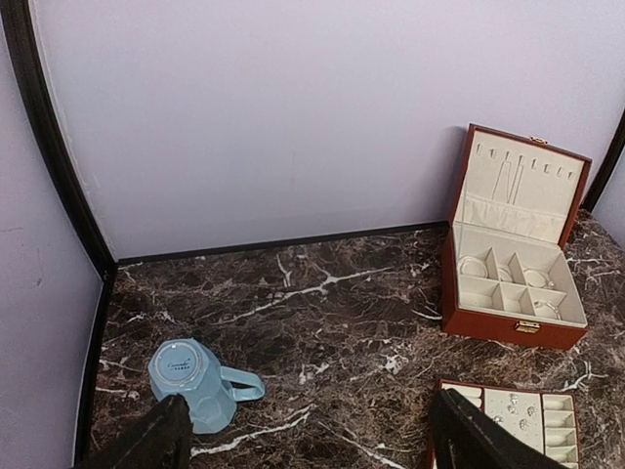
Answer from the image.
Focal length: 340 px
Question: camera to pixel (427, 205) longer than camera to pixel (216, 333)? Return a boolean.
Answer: True

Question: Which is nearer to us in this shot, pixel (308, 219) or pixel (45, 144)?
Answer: Pixel (45, 144).

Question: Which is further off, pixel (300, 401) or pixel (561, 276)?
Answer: Pixel (561, 276).

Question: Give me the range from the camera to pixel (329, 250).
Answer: 22.0 in.

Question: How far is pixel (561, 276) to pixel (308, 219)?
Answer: 18.2 in.

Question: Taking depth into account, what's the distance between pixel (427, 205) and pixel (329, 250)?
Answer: 8.5 in.

